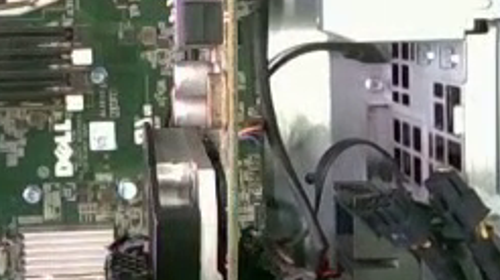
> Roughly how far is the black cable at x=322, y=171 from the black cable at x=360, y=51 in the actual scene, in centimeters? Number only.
6.6
